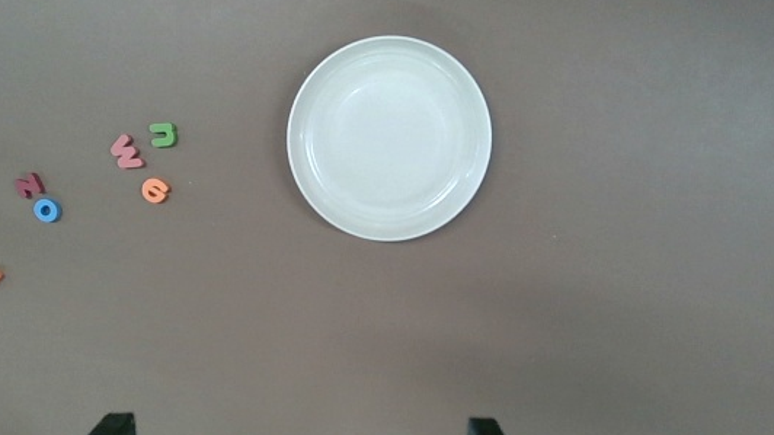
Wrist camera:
estimated width of the beige plate	20.0 cm
the beige plate distance from viewpoint	56.6 cm
